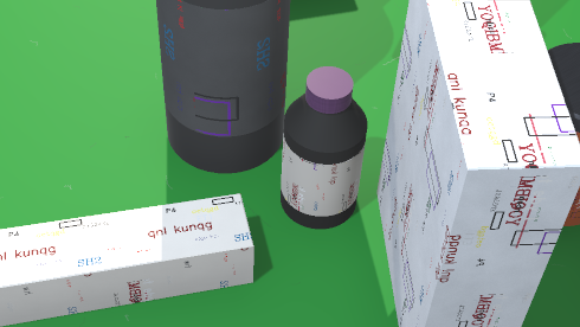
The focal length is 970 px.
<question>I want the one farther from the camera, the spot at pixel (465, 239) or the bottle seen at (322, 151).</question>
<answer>The bottle seen at (322, 151)</answer>
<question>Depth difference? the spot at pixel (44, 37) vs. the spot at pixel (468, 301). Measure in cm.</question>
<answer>27.0 cm</answer>
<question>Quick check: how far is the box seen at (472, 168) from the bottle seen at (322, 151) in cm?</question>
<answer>18.9 cm</answer>
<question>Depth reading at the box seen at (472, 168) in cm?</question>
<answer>44.9 cm</answer>
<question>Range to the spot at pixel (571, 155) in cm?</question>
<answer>45.7 cm</answer>
